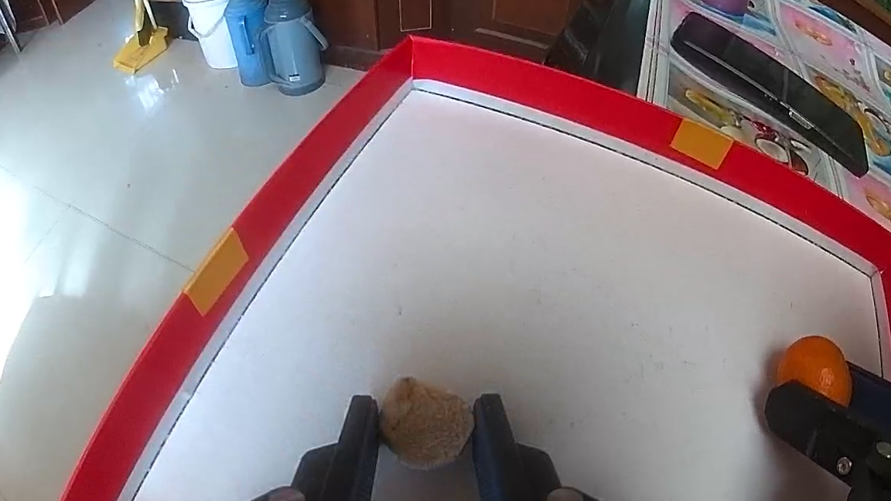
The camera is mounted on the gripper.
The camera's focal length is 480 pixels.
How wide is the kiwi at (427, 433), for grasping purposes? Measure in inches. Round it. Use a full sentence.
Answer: The physical width of the kiwi at (427, 433) comes out to 1 in.
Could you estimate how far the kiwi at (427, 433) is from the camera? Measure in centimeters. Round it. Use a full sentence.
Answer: The kiwi at (427, 433) appears at a camera distance of 11 cm.
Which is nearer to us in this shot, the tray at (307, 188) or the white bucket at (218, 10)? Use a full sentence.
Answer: In the depth comparison of the tray at (307, 188) and the white bucket at (218, 10), the closer one is the tray.
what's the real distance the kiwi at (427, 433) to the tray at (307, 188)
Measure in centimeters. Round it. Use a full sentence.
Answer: Taking depth into account, the kiwi at (427, 433) and the tray at (307, 188) are 9 cm apart.
